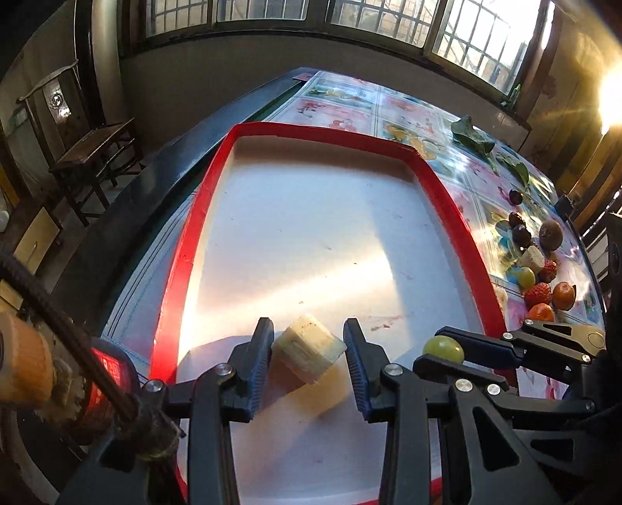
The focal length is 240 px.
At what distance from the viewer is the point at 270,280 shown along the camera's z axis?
0.143m

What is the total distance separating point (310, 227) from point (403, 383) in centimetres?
12.5

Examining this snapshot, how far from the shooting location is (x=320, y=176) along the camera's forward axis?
20.7 cm

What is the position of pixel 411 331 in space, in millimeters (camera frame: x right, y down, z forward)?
(64, 43, 136)

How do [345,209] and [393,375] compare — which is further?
[345,209]

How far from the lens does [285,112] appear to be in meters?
0.293

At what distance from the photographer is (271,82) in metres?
0.386

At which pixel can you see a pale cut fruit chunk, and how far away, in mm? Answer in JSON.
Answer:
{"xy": [309, 348], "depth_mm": 102}

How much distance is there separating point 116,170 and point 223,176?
1635 mm

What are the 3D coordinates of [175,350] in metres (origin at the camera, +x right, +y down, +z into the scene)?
(-0.067, 0.044, 0.101)

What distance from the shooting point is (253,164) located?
0.672 ft

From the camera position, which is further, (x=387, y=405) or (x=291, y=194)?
(x=291, y=194)

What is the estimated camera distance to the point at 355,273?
154 mm

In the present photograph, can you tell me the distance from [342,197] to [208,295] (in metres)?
0.131

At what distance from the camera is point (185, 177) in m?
0.186

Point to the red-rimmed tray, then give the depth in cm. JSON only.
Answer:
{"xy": [183, 249], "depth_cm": 12.0}

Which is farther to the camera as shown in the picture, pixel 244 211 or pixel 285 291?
pixel 244 211

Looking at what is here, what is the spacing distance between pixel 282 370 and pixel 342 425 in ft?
0.144

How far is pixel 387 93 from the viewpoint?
16.17 inches
